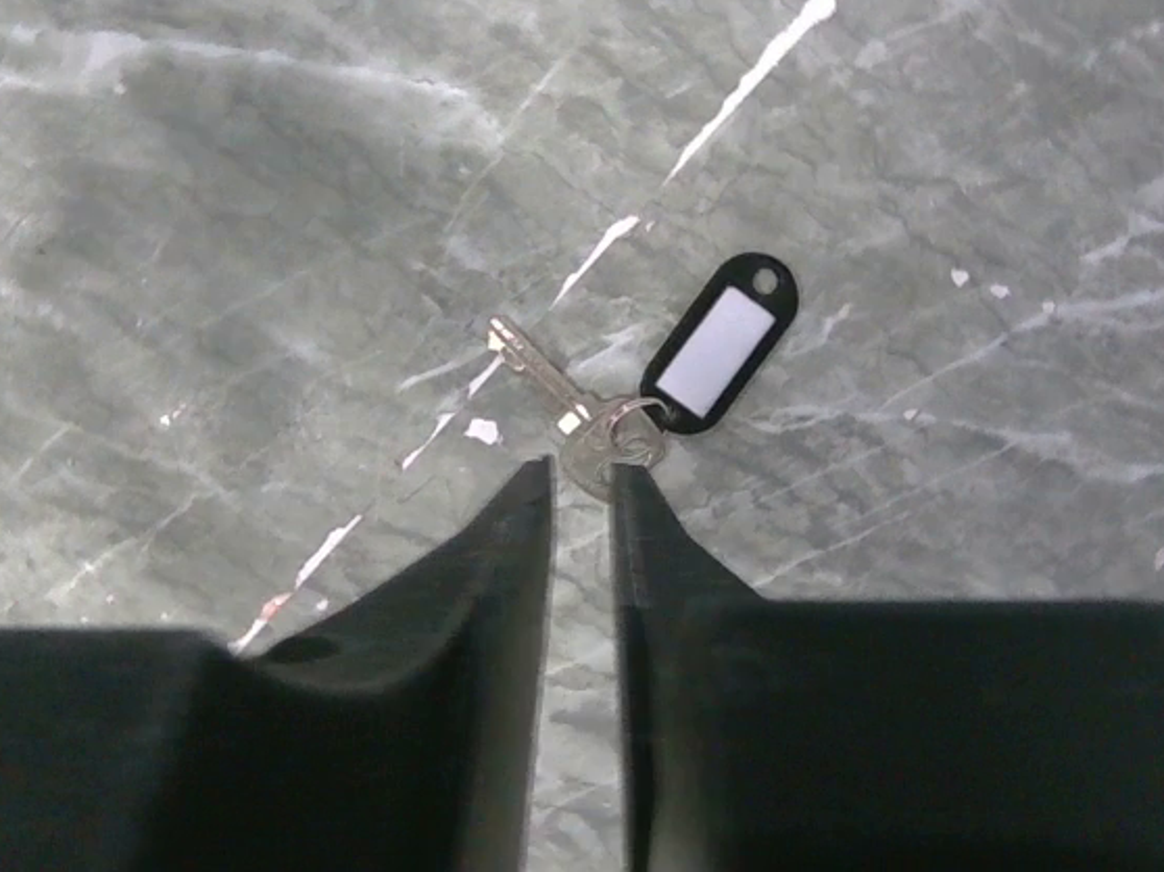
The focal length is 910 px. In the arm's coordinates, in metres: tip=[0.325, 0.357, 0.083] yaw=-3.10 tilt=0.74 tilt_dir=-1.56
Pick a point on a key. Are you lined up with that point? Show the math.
Key: pixel (574, 403)
Spot straight below the gripper: (590, 404)
Gap right in the picture ≈ -0.004 m
Gap up in the picture ≈ 0.000 m
Picture right, in the arm's axes = (cos(yaw), sin(yaw)) = (cos(-3.10), sin(-3.10)) = (-0.999, -0.042)
Picture up, in the arm's axes = (-sin(yaw), cos(yaw)) = (0.042, -0.999)
Move = gap right × picture right + gap up × picture up = -0.004 × (-0.999, -0.042) + 0.000 × (0.042, -0.999) = (0.004, 0.000) m
Goal = tip + move = (0.325, 0.357) + (0.004, 0.000) = (0.329, 0.357) m
Length of the move = √(0.004² + 0.000²) = 0.004 m
Lined up (within 0.02 m)? 0.004 < 0.02, so yes
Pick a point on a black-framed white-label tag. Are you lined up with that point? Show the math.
Black-framed white-label tag: pixel (741, 313)
Spot straight below the gripper: (590, 404)
Gap right in the picture ≈ 0.036 m
Gap up in the picture ≈ 0.022 m
Picture right, in the arm's axes = (cos(yaw), sin(yaw)) = (cos(-3.10), sin(-3.10)) = (-0.999, -0.042)
Picture up, in the arm's axes = (-sin(yaw), cos(yaw)) = (0.042, -0.999)
Move = gap right × picture right + gap up × picture up = 0.036 × (-0.999, -0.042) + 0.022 × (0.042, -0.999) = (-0.035, -0.023) m
Goal = tip + move = (0.325, 0.357) + (-0.035, -0.023) = (0.290, 0.334) m
Length of the move = √((-0.035)² + (-0.023)²) = 0.042 m
Lined up (within 0.02 m)? 0.042 ≥ 0.02, so no
